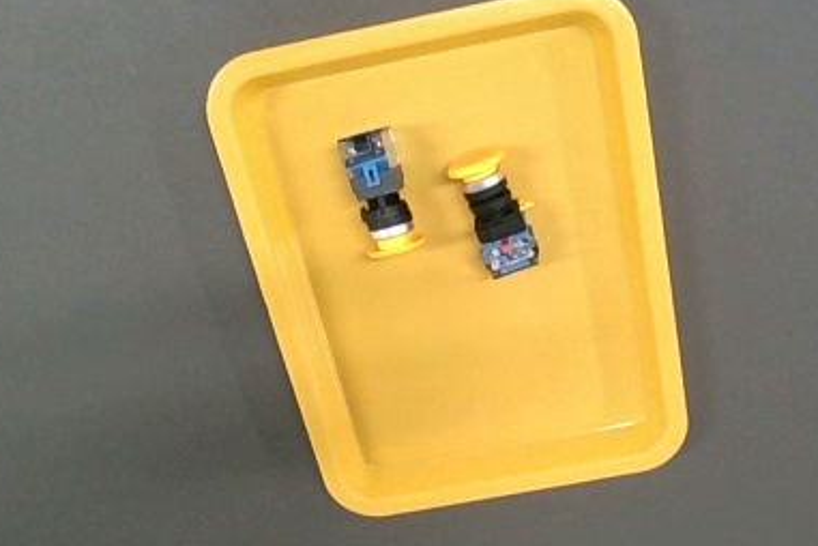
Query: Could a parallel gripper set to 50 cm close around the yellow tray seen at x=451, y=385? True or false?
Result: true
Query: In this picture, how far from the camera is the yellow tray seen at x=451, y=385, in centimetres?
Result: about 60.7 cm
